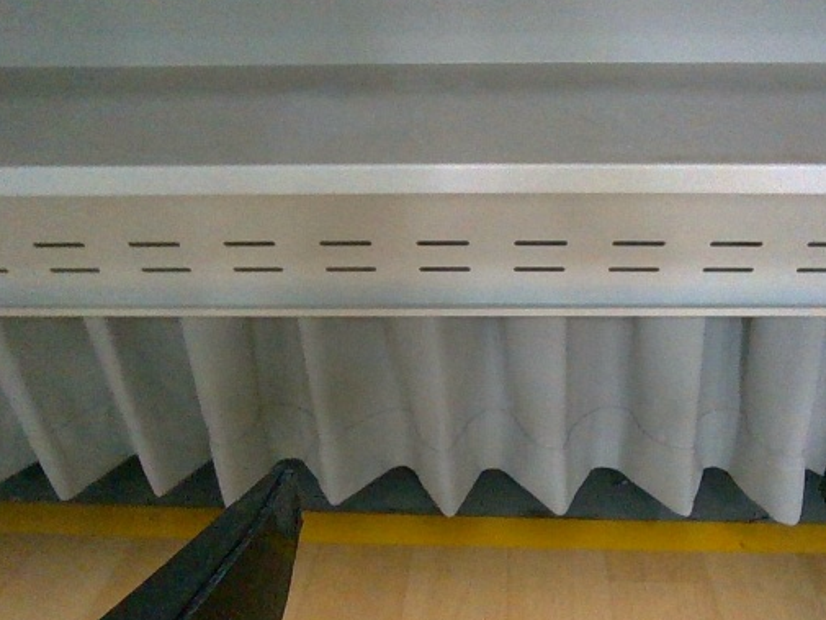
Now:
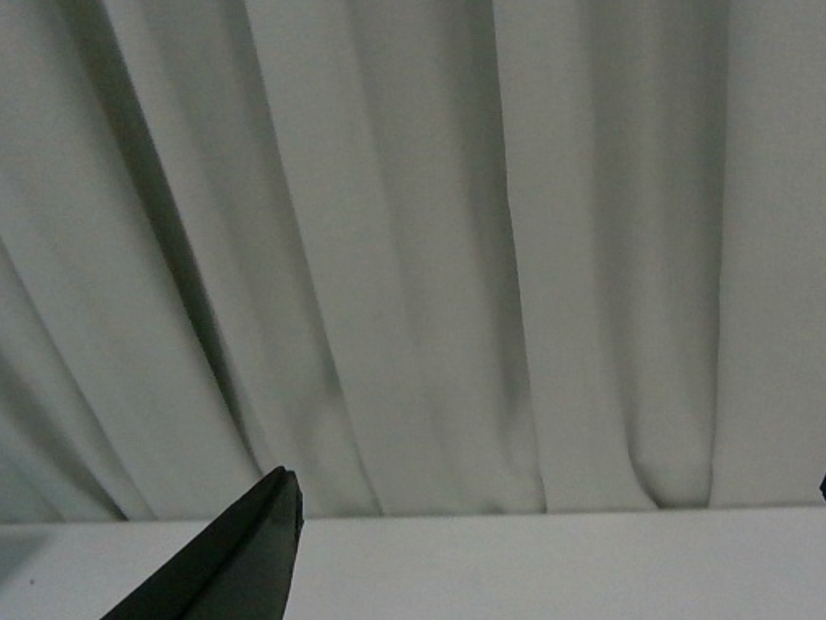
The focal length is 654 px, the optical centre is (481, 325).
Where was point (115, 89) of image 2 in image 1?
out of view
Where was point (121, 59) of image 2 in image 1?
out of view
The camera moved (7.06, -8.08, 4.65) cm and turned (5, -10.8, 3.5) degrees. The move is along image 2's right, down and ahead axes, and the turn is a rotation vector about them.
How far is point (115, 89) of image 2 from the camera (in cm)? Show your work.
In image 1: out of view, so can't triangulate
Depth by eye ≈ 38.0 cm
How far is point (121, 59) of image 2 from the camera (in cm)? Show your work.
In image 1: out of view, so can't triangulate
Depth by eye ≈ 37.2 cm
